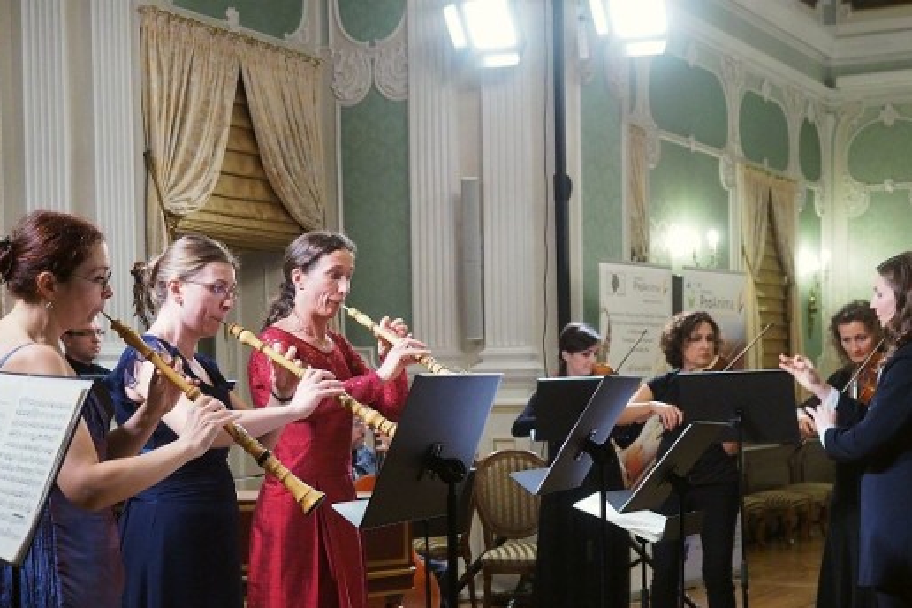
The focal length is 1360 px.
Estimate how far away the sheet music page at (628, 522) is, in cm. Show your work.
Edges: (577, 501), (666, 533)
Physical size: about 27.1 cm
Apparent size = sqrt((666 - 577)^2 + (533 - 501)^2) = 95 px
Distance from the camera = focal length * physical size / apparent size = 1360 * 27.1 / 95 = 388.0 cm
